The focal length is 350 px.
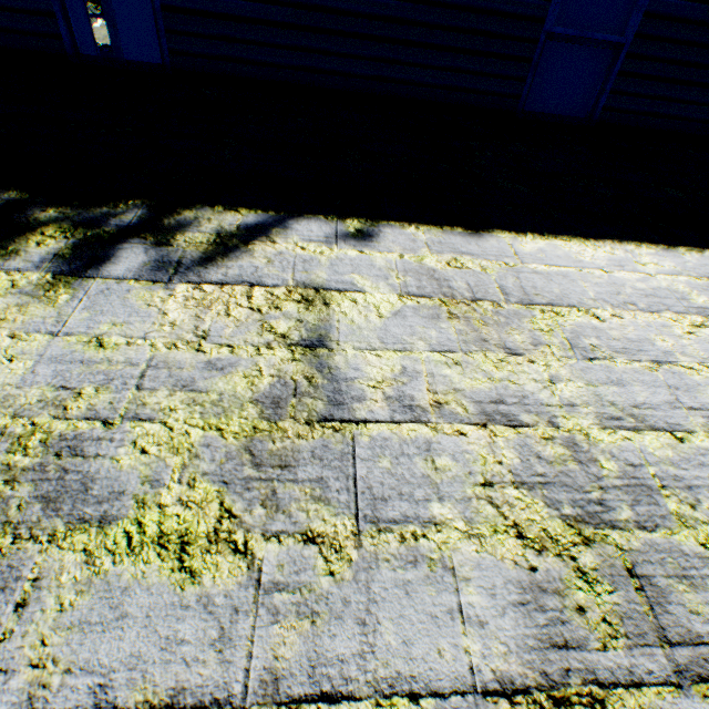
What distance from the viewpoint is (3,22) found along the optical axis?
11.7 ft

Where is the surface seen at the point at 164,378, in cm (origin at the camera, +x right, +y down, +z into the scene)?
(-74, 9, 138)

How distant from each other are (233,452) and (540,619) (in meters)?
1.05

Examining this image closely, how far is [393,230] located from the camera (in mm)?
2281

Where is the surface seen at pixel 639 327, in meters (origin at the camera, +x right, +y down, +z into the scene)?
(1.54, -0.15, 1.92)

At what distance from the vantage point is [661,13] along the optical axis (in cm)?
380

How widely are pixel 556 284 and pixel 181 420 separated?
210cm

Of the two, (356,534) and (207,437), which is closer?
(356,534)

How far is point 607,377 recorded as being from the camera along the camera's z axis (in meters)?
1.65

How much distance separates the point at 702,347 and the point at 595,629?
166 cm

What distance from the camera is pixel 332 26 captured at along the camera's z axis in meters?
3.72

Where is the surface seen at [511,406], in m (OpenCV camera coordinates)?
(0.65, 0.21, 1.48)

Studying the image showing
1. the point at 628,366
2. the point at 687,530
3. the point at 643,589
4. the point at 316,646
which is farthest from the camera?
the point at 628,366

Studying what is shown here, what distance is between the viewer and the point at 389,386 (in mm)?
1477

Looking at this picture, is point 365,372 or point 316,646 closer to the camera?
point 316,646

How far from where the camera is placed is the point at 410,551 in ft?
3.55

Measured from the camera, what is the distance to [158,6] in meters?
3.55

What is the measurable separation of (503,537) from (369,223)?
1.90 metres

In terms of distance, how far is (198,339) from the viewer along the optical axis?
152 cm

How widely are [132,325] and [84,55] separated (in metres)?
4.26

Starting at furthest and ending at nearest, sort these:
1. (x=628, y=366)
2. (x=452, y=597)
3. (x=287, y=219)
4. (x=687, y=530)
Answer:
(x=287, y=219), (x=628, y=366), (x=687, y=530), (x=452, y=597)

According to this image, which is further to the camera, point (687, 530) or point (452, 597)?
point (687, 530)

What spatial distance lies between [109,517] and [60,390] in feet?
1.82
